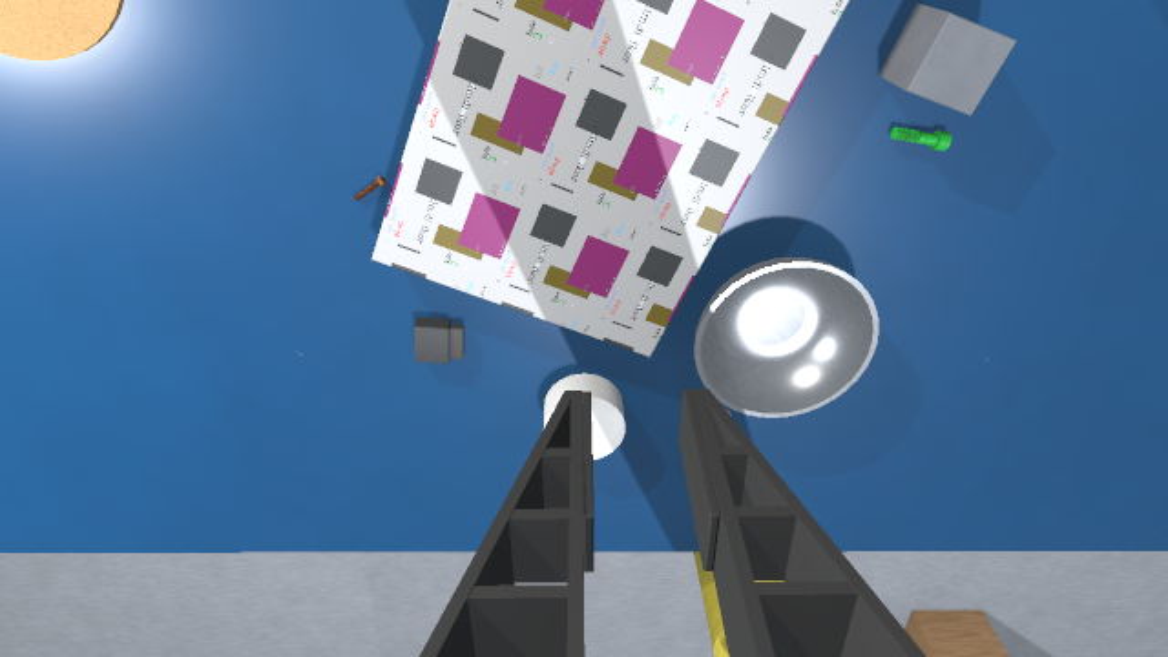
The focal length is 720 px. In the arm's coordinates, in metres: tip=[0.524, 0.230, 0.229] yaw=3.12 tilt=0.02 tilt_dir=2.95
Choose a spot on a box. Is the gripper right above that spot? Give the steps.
Box: at (592, 150)
Going straight down, the gripper lands at: (593, 119)
Gap right in the picture ≈ -0.001 m
Gap up in the picture ≈ -0.014 m
Picture right, in the arm's axes = (cos(yaw), sin(yaw)) = (cos(3.12), sin(3.12)) = (-1.000, 0.022)
Picture up, in the arm's axes = (-sin(yaw), cos(yaw)) = (-0.022, -1.000)
Move = gap right * picture right + gap up * picture up = -0.001 * (-1.000, 0.022) + (-0.014) * (-0.022, -1.000) = (0.001, 0.014) m
Goal = tip + move = (0.524, 0.230) + (0.001, 0.014) = (0.525, 0.244) m
Length of the move = sqrt(0.001^2 + 0.014^2) = 0.014 m
Lined up (within 0.02 m)? 0.014 < 0.02, so yes
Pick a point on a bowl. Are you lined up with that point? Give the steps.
Bowl: at (785, 336)
Going straight down, the gripper lands at: (593, 119)
Gap right in the picture ≈ 0.111 m
Gap up in the picture ≈ -0.130 m
Picture right, in the arm's axes = (cos(yaw), sin(yaw)) = (cos(3.12), sin(3.12)) = (-1.000, 0.022)
Picture up, in the arm's axes = (-sin(yaw), cos(yaw)) = (-0.022, -1.000)
Move = gap right * picture right + gap up * picture up = 0.111 * (-1.000, 0.022) + (-0.130) * (-0.022, -1.000) = (-0.108, 0.132) m
Goal = tip + move = (0.524, 0.230) + (-0.108, 0.132) = (0.416, 0.362) m
Length of the move = sqrt((-0.108)^2 + 0.132^2) = 0.171 m
Lined up (within 0.02 m)? 0.171 >= 0.02, so no
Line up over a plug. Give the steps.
Plug: at (437, 340)
Going straight down, the gripper lands at: (593, 119)
Gap right in the picture ≈ -0.085 m
Gap up in the picture ≈ -0.124 m
Picture right, in the arm's axes = (cos(yaw), sin(yaw)) = (cos(3.12), sin(3.12)) = (-1.000, 0.022)
Picture up, in the arm's axes = (-sin(yaw), cos(yaw)) = (-0.022, -1.000)
Move = gap right * picture right + gap up * picture up = -0.085 * (-1.000, 0.022) + (-0.124) * (-0.022, -1.000) = (0.088, 0.122) m
Goal = tip + move = (0.524, 0.230) + (0.088, 0.122) = (0.612, 0.352) m
Length of the move = sqrt(0.088^2 + 0.122^2) = 0.150 m
Lined up to begin with (within 0.02 m)? 0.150 >= 0.02, so no
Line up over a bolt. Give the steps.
Bolt: at (369, 188)
Going straight down, the gripper lands at: (593, 119)
Gap right in the picture ≈ -0.111 m
Gap up in the picture ≈ -0.038 m
Picture right, in the arm's axes = (cos(yaw), sin(yaw)) = (cos(3.12), sin(3.12)) = (-1.000, 0.022)
Picture up, in the arm's axes = (-sin(yaw), cos(yaw)) = (-0.022, -1.000)
Move = gap right * picture right + gap up * picture up = -0.111 * (-1.000, 0.022) + (-0.038) * (-0.022, -1.000) = (0.112, 0.036) m
Goal = tip + move = (0.524, 0.230) + (0.112, 0.036) = (0.636, 0.266) m
Length of the move = sqrt(0.112^2 + 0.036^2) = 0.118 m
Lined up to begin with (within 0.02 m)? 0.118 >= 0.02, so no
